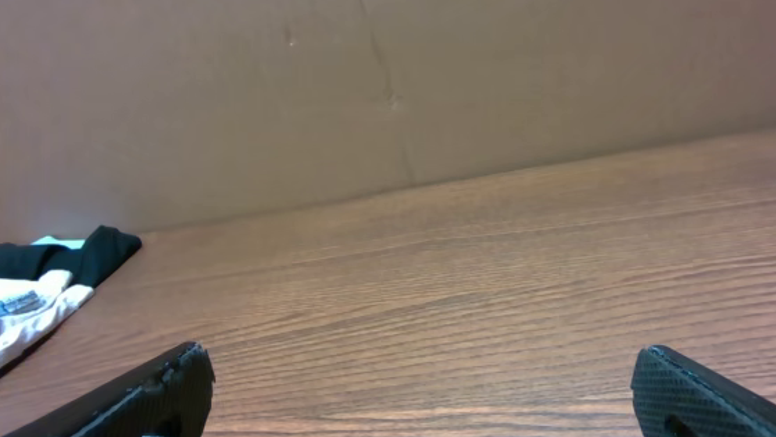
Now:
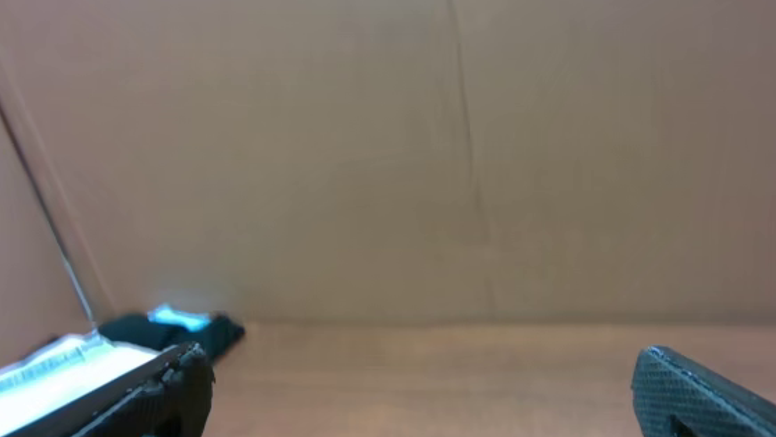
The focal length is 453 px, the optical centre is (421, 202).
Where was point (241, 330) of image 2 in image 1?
[137, 244]
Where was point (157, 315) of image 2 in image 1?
[35, 242]
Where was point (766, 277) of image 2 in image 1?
[681, 91]
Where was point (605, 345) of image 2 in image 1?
[526, 186]
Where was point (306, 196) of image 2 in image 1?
[173, 71]
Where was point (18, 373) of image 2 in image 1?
out of view
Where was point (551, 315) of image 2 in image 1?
[470, 168]
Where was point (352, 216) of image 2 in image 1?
[233, 87]
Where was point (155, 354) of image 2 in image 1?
[28, 281]
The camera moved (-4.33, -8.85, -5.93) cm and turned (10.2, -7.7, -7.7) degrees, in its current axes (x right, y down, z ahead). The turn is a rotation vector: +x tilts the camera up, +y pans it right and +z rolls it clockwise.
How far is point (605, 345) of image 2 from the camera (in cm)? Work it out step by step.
Match in image 1: (526, 186)
Lens distortion: small
With the camera's turn undone = (526, 186) rotated by (-10.2, 7.7, 7.7) degrees = (590, 287)
Shift in y = 287 - 345 = -58 px
Pixels from centre = 287 - 202 = 85 px
Depth = (focal length · move down - pixels from centre · move ahead) / shift = (453 · (-8.85) - 85 · (-5.93)) / (-58) = (-4009.05 - (-504.05)) / (-58) = -3505 / (-58) = 60.4 cm
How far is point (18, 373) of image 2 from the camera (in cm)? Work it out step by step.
Match in image 1: out of view, so can't triangulate
Estimated depth ≈ 64.2 cm
